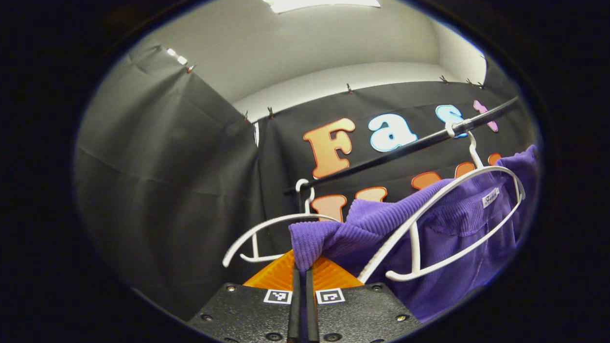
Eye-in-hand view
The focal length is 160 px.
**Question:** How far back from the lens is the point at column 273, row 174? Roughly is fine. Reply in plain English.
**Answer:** From the viewpoint of this photo, the point at column 273, row 174 is 796 millimeters away.

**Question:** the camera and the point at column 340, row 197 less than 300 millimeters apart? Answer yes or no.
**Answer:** No.

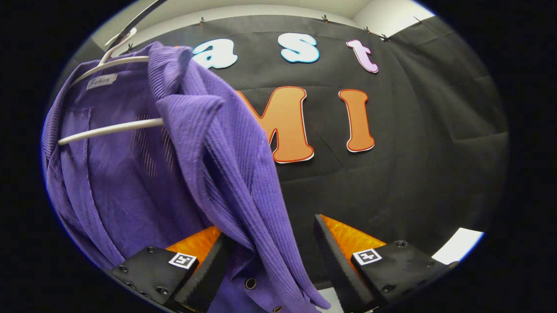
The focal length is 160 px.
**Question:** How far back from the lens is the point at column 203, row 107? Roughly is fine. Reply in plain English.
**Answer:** From the viewpoint of this photo, the point at column 203, row 107 is 78 millimeters away.

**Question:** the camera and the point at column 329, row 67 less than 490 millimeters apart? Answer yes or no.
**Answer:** No.

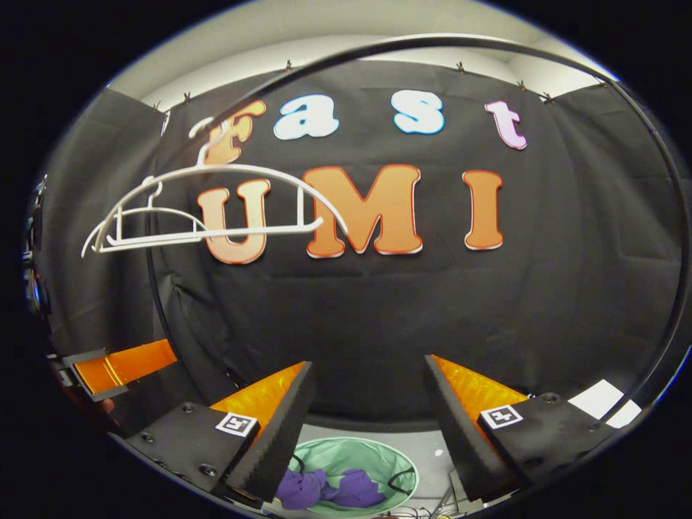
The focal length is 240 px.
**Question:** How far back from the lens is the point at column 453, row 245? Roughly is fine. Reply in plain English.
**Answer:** From the viewpoint of this photo, the point at column 453, row 245 is 706 millimeters away.

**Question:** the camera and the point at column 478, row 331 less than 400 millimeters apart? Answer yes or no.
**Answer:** No.

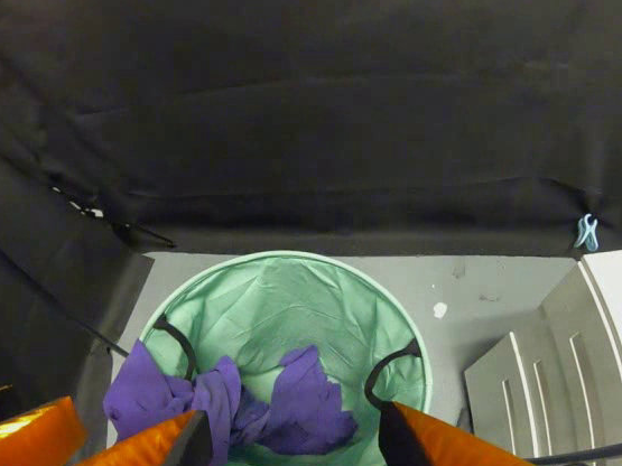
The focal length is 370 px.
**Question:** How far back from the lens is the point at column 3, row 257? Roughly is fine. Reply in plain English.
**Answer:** From the viewpoint of this photo, the point at column 3, row 257 is 583 millimeters away.

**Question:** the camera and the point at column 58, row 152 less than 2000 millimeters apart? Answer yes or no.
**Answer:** Yes.

